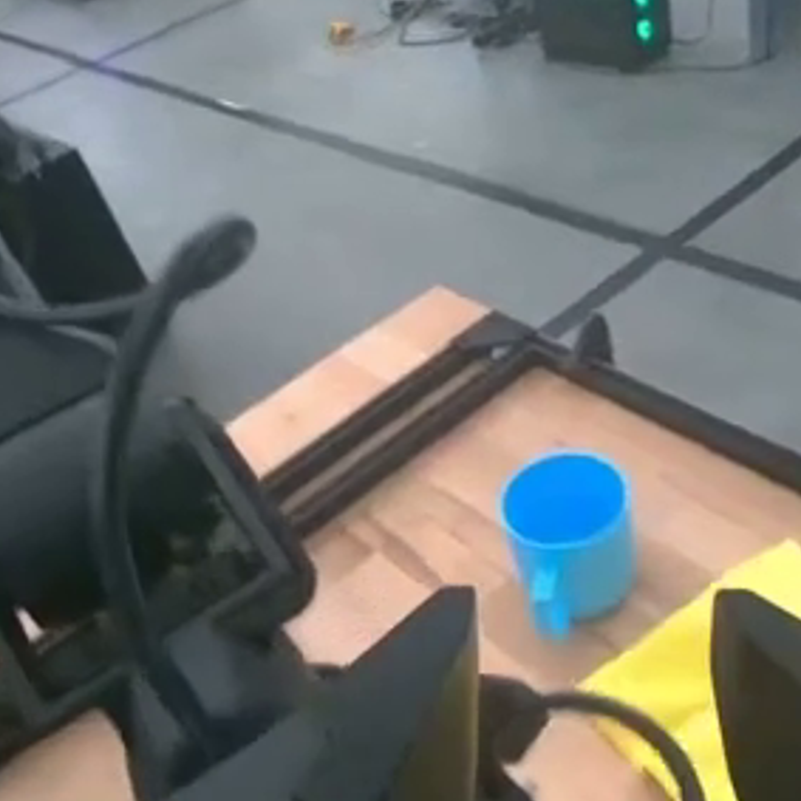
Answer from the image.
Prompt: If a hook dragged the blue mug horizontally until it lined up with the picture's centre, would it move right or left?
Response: left

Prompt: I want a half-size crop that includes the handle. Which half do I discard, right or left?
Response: left

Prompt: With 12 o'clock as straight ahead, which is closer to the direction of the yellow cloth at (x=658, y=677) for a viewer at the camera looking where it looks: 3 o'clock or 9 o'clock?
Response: 3 o'clock

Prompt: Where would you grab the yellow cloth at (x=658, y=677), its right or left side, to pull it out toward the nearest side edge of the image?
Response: right

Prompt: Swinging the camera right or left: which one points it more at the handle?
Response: right

